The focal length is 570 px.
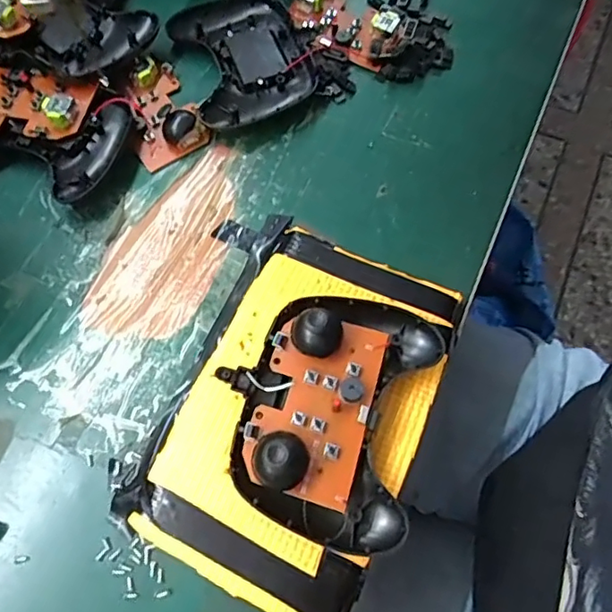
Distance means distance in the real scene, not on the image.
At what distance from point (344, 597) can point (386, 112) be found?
1.015 ft

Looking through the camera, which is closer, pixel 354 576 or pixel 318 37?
pixel 354 576

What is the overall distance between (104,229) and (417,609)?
1.166 feet

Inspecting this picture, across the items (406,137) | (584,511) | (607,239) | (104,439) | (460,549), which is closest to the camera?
(584,511)

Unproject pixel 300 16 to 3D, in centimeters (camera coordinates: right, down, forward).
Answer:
(-0.5, -23.1, 44.2)

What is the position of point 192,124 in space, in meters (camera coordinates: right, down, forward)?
(-0.079, -0.126, 0.385)

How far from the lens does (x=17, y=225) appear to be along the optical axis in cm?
37.2

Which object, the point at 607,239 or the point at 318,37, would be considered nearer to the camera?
the point at 318,37

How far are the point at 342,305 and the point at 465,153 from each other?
166 mm

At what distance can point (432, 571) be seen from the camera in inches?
17.52

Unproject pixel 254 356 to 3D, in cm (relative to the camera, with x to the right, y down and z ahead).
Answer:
(-2.9, 2.8, 32.0)

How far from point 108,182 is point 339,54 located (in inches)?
7.74

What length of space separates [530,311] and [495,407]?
416 millimetres

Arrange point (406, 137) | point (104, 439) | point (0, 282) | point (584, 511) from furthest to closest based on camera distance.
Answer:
point (406, 137), point (0, 282), point (104, 439), point (584, 511)

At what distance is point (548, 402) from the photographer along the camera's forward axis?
44.3cm

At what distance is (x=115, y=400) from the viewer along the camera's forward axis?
0.325 m

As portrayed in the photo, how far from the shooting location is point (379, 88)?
16.42 inches

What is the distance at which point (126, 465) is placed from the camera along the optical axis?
311 millimetres

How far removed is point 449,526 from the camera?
0.455m

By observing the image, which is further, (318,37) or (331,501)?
(318,37)

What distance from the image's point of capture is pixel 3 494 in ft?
1.002

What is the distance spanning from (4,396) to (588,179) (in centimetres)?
130.8

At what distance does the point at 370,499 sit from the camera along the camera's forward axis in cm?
28.5
